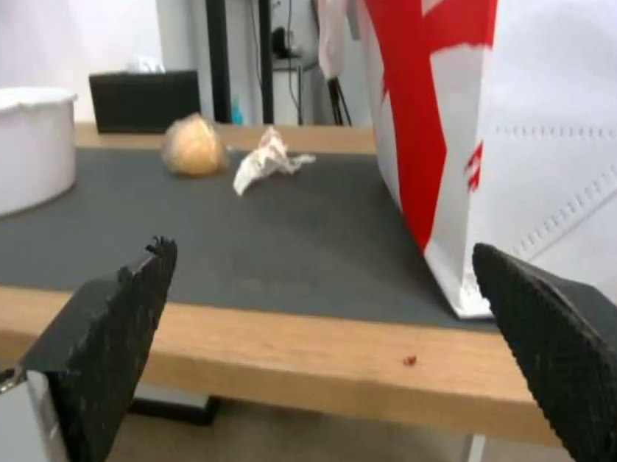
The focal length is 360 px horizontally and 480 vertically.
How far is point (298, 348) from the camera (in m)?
0.23
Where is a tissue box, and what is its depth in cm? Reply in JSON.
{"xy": [131, 102], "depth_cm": 79.8}
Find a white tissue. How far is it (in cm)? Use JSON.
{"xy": [268, 159], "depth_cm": 50.8}
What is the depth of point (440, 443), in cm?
112.4
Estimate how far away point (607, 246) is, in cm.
21.8
